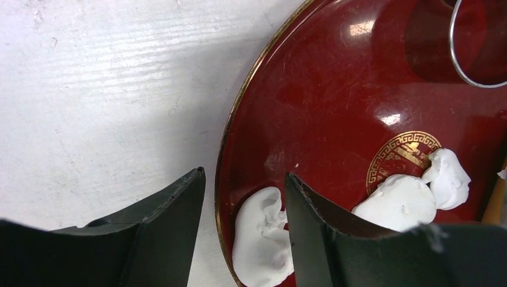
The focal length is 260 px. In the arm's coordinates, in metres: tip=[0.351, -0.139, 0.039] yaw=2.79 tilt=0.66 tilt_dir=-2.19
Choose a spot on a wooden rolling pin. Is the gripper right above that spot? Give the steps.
Wooden rolling pin: pixel (491, 215)
Going straight down, the gripper lands at: (237, 162)
Offset right in the picture: about 0.212 m
Offset up in the picture: about -0.054 m
Picture right, in the arm's axes = (cos(yaw), sin(yaw)) = (cos(2.79), sin(2.79)) = (-0.939, 0.344)
Picture up, in the arm's axes = (-sin(yaw), cos(yaw)) = (-0.344, -0.939)
Move = offset right * picture right + offset up * picture up = 0.212 * (-0.939, 0.344) + (-0.054) * (-0.344, -0.939) = (-0.180, 0.124) m
Target = tip + move = (0.351, -0.139) + (-0.180, 0.124) = (0.171, -0.015) m
Length of the move = sqrt((-0.180)^2 + 0.124^2) = 0.219 m
Lined up (within 0.02 m)? 0.219 >= 0.02, so no
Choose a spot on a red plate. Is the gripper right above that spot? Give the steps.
Red plate: pixel (342, 119)
Going straight down, the gripper lands at: (237, 162)
Offset right in the picture: about 0.074 m
Offset up in the picture: about 0.027 m
Picture right, in the arm's axes = (cos(yaw), sin(yaw)) = (cos(2.79), sin(2.79)) = (-0.939, 0.344)
Picture up, in the arm's axes = (-sin(yaw), cos(yaw)) = (-0.344, -0.939)
Move = offset right * picture right + offset up * picture up = 0.074 * (-0.939, 0.344) + 0.027 * (-0.344, -0.939) = (-0.079, 0.000) m
Target = tip + move = (0.351, -0.139) + (-0.079, 0.000) = (0.272, -0.139) m
Length of the move = sqrt((-0.079)^2 + 0.000^2) = 0.079 m
Lined up (within 0.02 m)? 0.079 >= 0.02, so no
